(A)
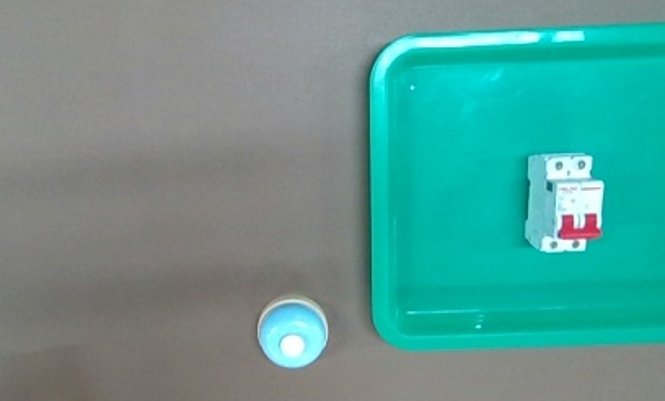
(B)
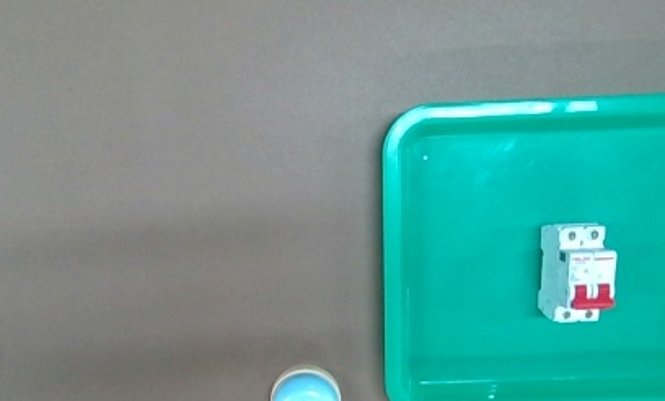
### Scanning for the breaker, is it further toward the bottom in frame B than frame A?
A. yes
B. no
A

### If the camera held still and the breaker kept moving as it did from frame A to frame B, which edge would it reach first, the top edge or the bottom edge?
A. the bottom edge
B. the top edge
A

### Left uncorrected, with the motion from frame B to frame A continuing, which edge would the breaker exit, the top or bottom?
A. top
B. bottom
A

